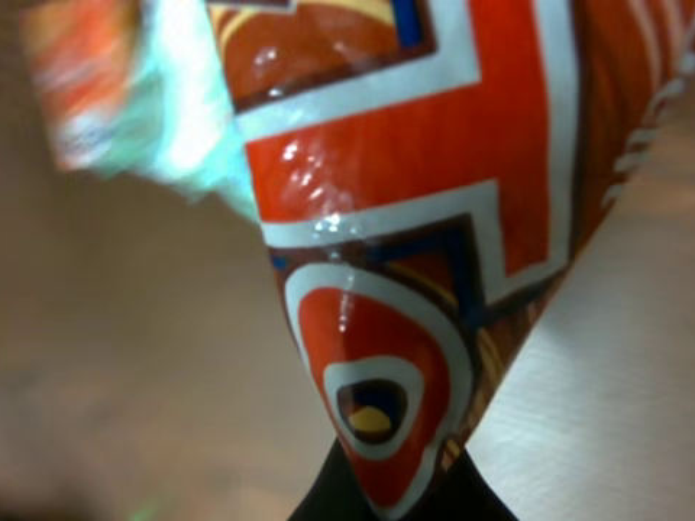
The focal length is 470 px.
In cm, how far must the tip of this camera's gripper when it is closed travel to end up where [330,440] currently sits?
19.1

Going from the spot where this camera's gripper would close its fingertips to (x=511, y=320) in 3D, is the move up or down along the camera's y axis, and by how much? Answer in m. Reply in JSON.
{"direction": "up", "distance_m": 0.026}

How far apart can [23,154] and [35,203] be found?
0.035 metres

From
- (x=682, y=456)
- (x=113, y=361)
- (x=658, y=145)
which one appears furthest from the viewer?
(x=113, y=361)

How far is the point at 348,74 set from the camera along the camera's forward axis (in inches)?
2.17

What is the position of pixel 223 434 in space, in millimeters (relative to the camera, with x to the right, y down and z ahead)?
(-83, 118, 326)

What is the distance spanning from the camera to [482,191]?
5.7cm

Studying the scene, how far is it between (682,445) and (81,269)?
1.218ft

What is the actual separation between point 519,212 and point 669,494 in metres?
0.191

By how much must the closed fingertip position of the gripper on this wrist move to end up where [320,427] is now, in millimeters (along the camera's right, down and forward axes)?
(-22, 62, 178)

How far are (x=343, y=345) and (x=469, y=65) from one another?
3.8 cm

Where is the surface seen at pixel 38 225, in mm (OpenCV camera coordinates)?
(-226, -26, 362)

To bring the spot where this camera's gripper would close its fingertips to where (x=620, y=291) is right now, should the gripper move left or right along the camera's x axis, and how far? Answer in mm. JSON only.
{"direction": "right", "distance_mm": 94}

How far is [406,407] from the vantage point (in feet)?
0.208

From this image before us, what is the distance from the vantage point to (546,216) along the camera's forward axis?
60mm

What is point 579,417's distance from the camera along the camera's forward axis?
19.0 centimetres

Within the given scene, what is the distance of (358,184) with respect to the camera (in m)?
0.057

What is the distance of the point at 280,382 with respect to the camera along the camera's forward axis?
10.98 inches

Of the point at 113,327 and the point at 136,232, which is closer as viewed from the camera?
the point at 136,232

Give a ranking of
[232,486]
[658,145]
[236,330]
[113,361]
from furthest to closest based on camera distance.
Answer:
[113,361], [232,486], [236,330], [658,145]

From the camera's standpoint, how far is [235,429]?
316mm

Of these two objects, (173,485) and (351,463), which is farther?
(173,485)

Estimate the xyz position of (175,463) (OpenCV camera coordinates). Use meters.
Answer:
(-0.131, 0.156, 0.370)

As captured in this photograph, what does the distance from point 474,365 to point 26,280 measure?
1.414 feet

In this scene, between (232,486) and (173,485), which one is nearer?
(232,486)

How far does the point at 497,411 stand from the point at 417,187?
18.2cm

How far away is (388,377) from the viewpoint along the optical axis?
62 millimetres
